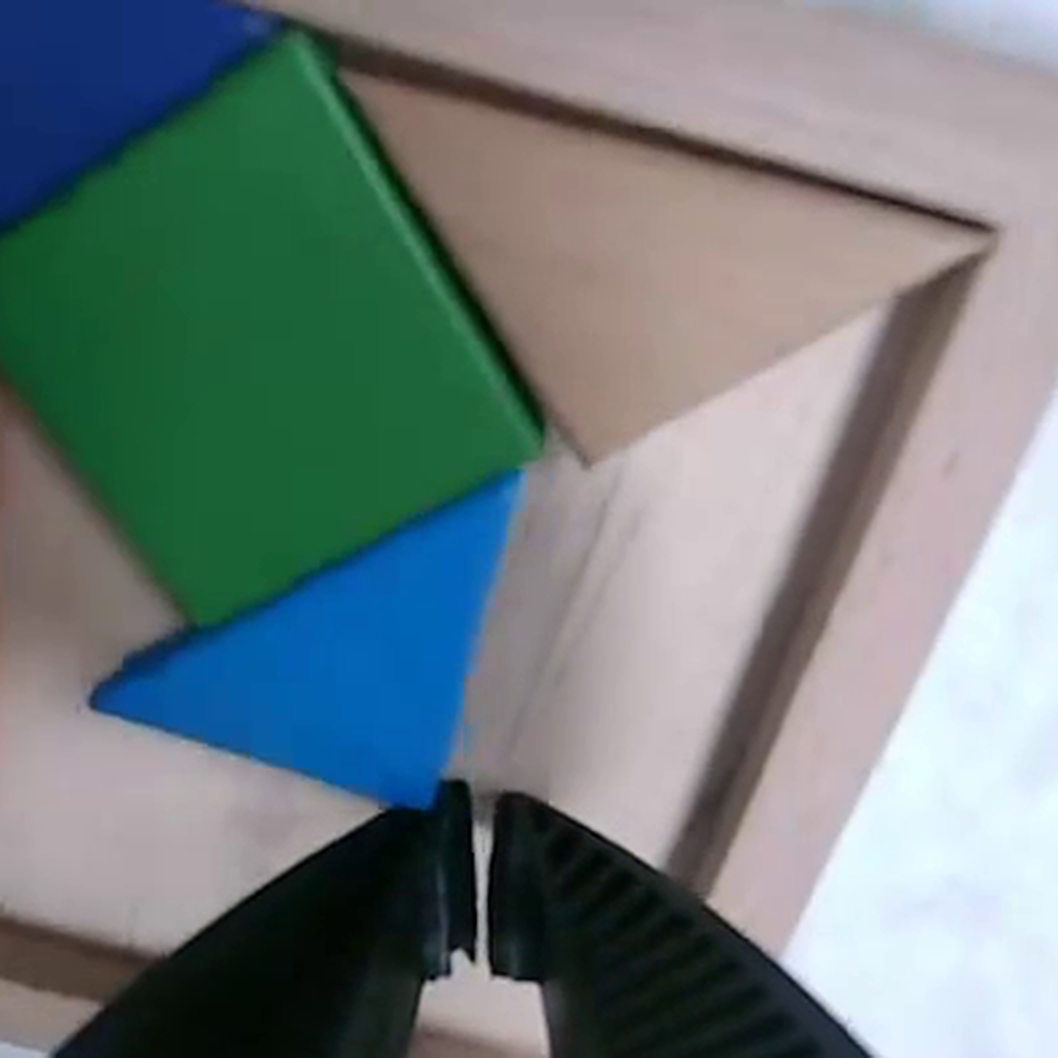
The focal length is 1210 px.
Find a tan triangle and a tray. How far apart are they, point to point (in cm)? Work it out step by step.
Tan triangle: at (640, 254), depth ≈ 9.4 cm
Tray: at (907, 614), depth ≈ 10.7 cm
Gap across the image ≈ 3.7 cm
Depth gap = 10.7 − 9.4 = 1.3 cm
Straight-line distance = √(gap across the image² + depth gap²) = √(3.7² + 1.3²) = 3.9 cm
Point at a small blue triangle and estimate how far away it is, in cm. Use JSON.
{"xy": [334, 670], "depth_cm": 11.5}
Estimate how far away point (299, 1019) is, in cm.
9.2
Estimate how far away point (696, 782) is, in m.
0.124
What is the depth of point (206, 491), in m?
0.107
